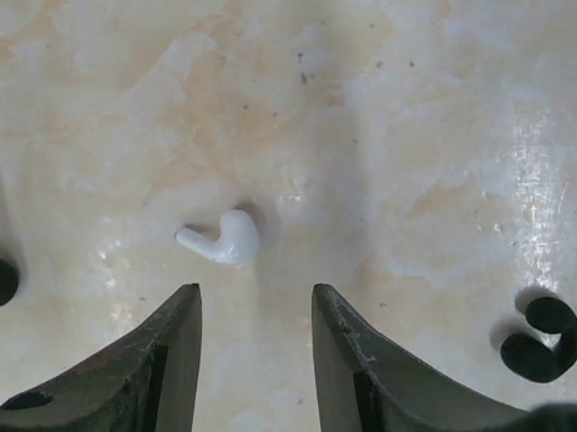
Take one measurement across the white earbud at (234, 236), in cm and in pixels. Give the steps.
Real span ~ 2.3 cm
Edge pixels: (194, 251), (257, 229)
Span in pixels = sqrt((257 - 194)**2 + (251 - 229)**2) = 67 px
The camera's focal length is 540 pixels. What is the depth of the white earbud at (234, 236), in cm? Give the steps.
Distance = focal length * real span / span in pixels = 540 * 2.3 / 67 = 18.5 cm
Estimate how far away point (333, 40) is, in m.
0.176
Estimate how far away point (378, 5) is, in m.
0.172
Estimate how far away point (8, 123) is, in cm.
20.8
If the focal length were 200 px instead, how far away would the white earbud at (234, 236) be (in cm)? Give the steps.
Distance = focal length * real span / span in pixels = 200 * 2.3 / 67 = 6.9 cm
